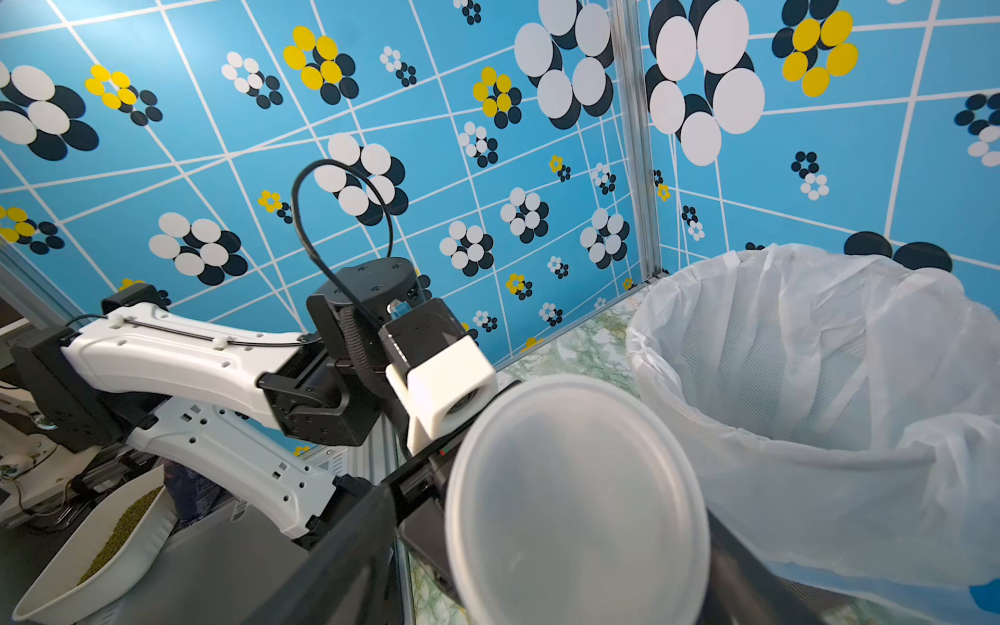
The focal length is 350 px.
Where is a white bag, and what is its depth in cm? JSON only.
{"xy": [817, 365], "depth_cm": 37.0}
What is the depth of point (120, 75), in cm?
44.4
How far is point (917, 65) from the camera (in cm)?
38.3
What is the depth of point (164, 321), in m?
0.30
